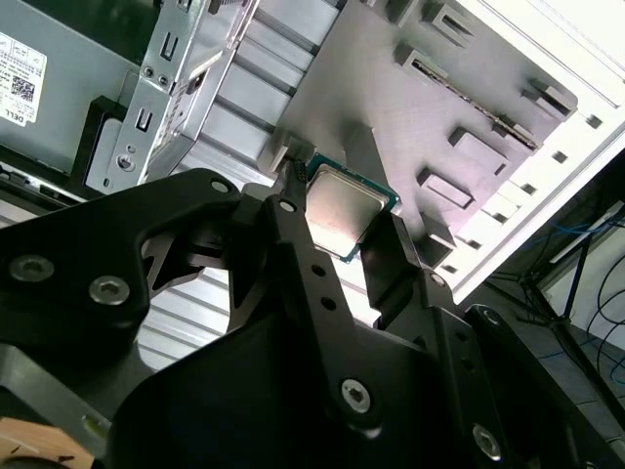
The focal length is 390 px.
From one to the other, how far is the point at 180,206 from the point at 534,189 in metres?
0.395

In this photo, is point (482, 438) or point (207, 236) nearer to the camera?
point (482, 438)

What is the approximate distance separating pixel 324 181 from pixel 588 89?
12.64 inches

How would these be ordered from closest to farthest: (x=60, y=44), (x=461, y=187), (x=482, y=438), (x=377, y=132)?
1. (x=482, y=438)
2. (x=60, y=44)
3. (x=377, y=132)
4. (x=461, y=187)

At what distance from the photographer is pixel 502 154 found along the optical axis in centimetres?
35.5

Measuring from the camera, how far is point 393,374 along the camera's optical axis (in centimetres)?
8.2

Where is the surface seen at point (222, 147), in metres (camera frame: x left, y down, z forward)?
(0.086, -0.081, 0.372)

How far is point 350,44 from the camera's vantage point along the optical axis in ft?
1.038

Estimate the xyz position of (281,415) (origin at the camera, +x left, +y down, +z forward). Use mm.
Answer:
(5, 31, 65)

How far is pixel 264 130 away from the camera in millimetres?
363

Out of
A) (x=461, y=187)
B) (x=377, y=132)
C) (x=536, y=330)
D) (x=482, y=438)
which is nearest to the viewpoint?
(x=482, y=438)

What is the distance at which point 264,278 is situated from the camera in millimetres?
102

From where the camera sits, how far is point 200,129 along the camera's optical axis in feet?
1.170

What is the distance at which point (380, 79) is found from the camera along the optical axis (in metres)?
0.330

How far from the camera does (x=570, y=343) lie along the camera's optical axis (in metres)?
1.105

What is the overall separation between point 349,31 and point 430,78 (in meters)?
0.076

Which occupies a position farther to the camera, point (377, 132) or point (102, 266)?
point (377, 132)

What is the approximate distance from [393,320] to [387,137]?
26.4 cm

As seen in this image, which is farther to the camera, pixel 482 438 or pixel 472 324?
pixel 472 324

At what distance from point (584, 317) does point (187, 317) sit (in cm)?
151.7

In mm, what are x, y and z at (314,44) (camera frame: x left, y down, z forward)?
(-3, -157, 323)

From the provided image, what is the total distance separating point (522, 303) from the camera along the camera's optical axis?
1.439 meters

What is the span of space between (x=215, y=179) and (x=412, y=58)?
0.799ft
